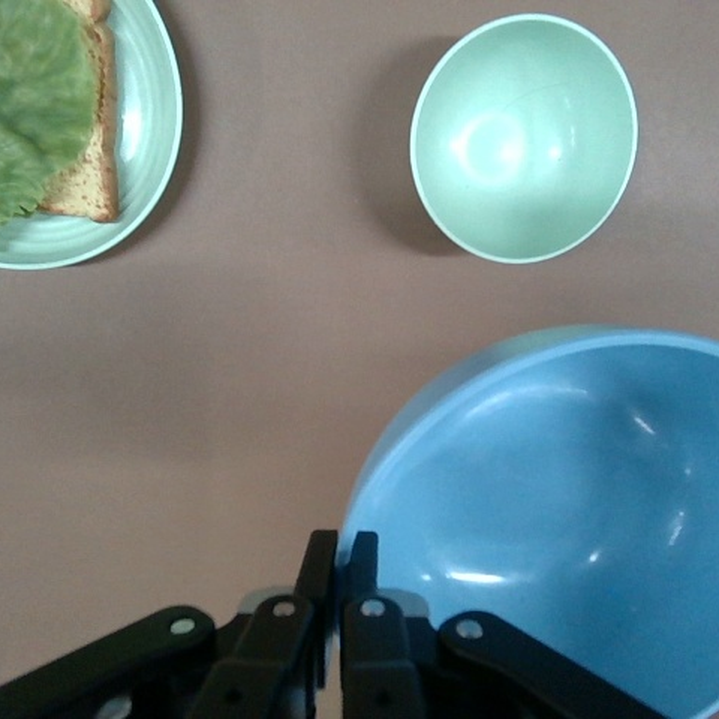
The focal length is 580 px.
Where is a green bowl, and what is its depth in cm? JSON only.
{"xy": [526, 113], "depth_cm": 36.8}
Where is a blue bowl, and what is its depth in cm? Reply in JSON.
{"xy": [616, 490], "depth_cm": 18.9}
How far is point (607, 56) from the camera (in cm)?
32.0
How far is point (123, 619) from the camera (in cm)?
46.1
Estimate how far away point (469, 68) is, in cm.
33.9
